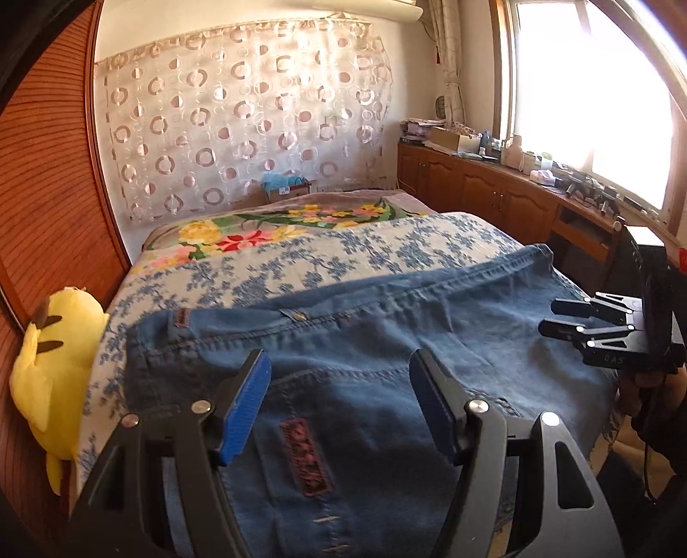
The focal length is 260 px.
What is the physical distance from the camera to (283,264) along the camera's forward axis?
35.2 centimetres

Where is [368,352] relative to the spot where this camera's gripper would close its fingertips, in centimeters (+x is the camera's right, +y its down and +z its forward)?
(2.1, 1.6, 6.7)

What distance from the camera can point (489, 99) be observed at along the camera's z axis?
1.393m

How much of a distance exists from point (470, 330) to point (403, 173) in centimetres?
222.2

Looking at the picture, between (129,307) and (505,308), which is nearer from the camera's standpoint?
(505,308)

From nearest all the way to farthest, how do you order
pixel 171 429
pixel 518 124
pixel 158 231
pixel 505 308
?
pixel 171 429, pixel 505 308, pixel 158 231, pixel 518 124

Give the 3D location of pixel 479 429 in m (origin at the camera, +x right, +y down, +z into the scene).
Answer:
(0.039, 0.041, 0.060)

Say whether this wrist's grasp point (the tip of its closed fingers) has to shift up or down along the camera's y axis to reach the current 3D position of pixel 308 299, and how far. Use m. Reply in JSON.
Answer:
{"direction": "up", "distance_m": 0.022}

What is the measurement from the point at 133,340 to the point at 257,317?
4.19 inches

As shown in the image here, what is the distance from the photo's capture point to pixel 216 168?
1.643 metres

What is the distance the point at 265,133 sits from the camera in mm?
1653

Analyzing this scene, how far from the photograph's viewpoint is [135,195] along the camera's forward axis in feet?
4.797

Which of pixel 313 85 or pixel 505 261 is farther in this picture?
pixel 313 85

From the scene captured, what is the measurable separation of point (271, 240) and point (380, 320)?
2.918ft

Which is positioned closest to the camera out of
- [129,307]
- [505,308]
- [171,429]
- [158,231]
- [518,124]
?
[171,429]

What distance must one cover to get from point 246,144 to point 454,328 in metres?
1.946

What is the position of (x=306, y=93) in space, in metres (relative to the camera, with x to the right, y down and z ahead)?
(-0.260, -1.417, 1.567)

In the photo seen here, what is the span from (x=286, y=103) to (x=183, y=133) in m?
0.784

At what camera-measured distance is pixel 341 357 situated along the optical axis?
0.190 meters

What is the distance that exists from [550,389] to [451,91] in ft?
7.403

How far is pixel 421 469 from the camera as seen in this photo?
110 millimetres

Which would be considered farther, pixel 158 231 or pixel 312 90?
pixel 312 90

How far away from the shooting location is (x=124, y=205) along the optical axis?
4.766 ft

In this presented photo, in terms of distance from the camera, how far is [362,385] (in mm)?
161

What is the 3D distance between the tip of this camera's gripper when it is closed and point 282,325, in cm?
8.2

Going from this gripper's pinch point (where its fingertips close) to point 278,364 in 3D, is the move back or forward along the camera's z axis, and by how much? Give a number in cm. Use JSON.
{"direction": "forward", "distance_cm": 3.6}

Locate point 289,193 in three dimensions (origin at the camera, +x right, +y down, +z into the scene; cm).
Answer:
(-37.0, -64.3, 175.3)
